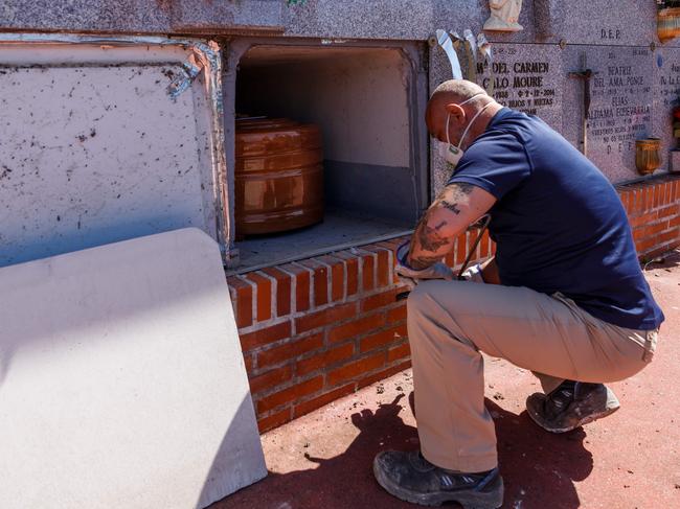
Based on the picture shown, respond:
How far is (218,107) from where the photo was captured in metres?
2.54

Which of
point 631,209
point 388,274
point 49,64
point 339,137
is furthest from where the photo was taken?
point 631,209

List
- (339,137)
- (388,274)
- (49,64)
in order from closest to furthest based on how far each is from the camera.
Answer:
(49,64), (388,274), (339,137)

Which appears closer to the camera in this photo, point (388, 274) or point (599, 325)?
point (599, 325)

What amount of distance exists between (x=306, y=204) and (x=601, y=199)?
159 cm

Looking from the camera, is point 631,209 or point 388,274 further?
point 631,209

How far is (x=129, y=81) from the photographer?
232 centimetres

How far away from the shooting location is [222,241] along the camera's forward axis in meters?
2.67

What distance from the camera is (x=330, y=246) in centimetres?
317

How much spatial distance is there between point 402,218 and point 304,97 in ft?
3.26

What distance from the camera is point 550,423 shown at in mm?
2639

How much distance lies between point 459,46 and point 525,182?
1.39 meters

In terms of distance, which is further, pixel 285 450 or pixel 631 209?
pixel 631 209

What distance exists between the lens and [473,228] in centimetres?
338

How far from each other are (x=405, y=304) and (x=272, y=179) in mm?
884

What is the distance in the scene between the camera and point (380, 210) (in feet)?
12.1

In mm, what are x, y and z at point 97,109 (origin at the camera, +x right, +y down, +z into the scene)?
(-816, -490, 2266)

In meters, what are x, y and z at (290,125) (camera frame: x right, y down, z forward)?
(-0.25, -0.64, 3.32)

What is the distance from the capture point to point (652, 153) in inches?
185

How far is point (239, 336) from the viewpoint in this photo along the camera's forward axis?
98.7 inches

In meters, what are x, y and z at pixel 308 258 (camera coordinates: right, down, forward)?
(-0.14, 0.02, 2.92)

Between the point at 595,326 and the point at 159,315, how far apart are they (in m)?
1.45

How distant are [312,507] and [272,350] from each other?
650 millimetres
